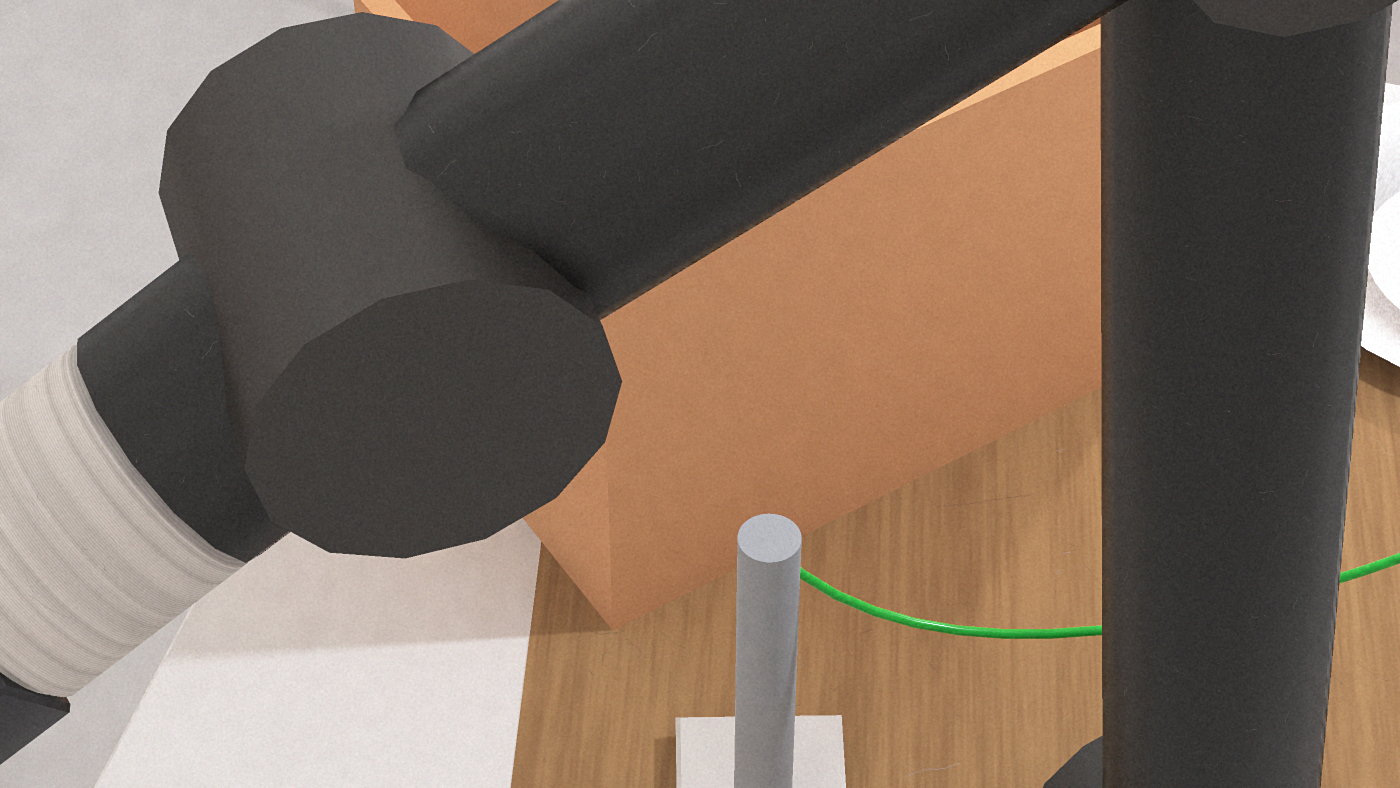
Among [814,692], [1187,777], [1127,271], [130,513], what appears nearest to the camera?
[130,513]

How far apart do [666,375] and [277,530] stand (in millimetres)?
480

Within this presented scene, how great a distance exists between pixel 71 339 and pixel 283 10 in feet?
1.373

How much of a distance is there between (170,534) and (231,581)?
0.606 meters

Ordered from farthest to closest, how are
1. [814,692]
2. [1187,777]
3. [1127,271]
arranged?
[814,692], [1187,777], [1127,271]

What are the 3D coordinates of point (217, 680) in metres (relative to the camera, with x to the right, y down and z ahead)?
(-0.208, 0.123, 1.316)

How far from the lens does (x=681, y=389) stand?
125.1 cm

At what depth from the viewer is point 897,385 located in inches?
52.67

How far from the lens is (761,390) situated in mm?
1283

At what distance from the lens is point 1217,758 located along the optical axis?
96.0 centimetres

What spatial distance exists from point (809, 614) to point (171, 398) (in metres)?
0.627

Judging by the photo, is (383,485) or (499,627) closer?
(383,485)

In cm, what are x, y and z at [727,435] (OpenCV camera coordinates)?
(1.2, 1.8, 129.0)

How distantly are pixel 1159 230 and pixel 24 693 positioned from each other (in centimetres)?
31.4

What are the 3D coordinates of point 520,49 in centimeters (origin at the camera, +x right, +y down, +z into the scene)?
(-4.3, -8.3, 73.7)

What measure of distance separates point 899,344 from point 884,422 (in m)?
0.047

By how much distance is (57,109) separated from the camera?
2.562 meters

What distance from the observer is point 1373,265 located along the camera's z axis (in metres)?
1.485

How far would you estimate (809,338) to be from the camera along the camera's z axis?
1.279 metres

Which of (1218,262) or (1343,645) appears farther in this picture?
(1343,645)

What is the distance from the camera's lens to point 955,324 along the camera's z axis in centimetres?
133.3

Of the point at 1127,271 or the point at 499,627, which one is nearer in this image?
the point at 1127,271

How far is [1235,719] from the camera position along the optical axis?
94.4 centimetres
